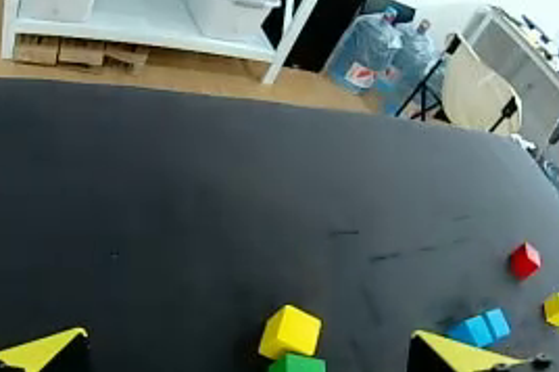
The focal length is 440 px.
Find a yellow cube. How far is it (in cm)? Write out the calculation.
Position in the image: (290, 333)
Edges: (265, 327), (315, 343)
Apparent size = √((315 - 265)² + (343 - 327)²) = 52 px
Real size ≈ 3.7 cm
Distance = focal length · real size / apparent size = 440 · 3.7 / 52 = 31.3 cm
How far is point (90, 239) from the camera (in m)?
0.30
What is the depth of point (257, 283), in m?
0.34
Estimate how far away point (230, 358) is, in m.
0.29
